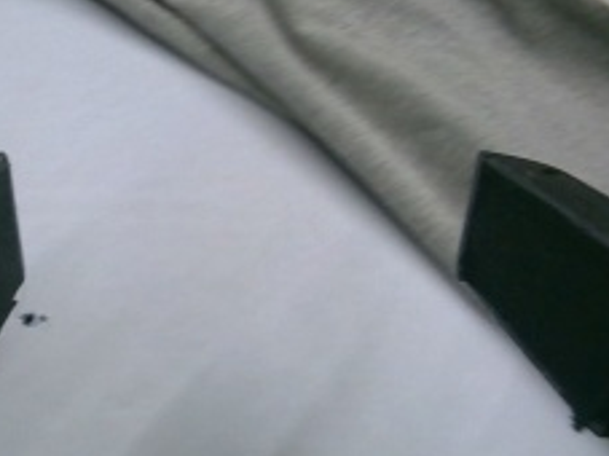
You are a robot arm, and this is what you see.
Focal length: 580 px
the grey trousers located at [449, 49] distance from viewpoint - 0.254 m
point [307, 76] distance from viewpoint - 0.219 m
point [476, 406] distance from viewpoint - 0.153 m
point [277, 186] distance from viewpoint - 0.188 m
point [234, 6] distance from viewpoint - 0.237 m
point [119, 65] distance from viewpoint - 0.212 m
